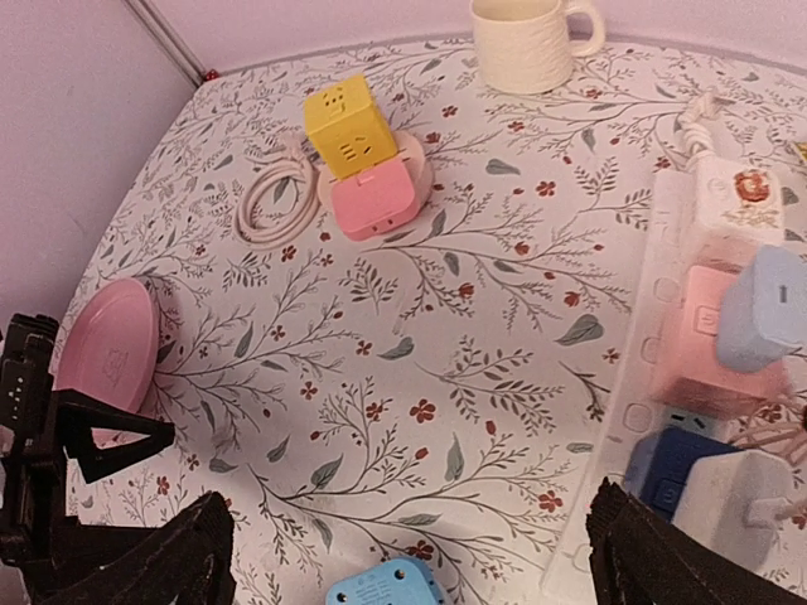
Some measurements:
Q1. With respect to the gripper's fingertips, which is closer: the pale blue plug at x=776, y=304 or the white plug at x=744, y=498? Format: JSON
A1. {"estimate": "white plug"}

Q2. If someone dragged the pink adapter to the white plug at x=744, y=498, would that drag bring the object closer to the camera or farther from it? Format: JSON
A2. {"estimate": "closer"}

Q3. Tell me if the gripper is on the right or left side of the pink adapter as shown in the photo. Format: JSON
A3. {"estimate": "left"}

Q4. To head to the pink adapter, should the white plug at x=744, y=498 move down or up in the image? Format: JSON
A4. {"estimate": "up"}

